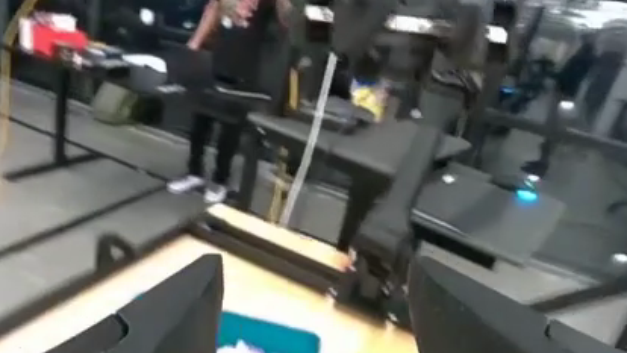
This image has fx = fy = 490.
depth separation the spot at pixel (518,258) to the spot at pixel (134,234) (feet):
5
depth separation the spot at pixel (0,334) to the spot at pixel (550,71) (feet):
9
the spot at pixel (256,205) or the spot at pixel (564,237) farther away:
spot at pixel (564,237)
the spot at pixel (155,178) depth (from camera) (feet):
11
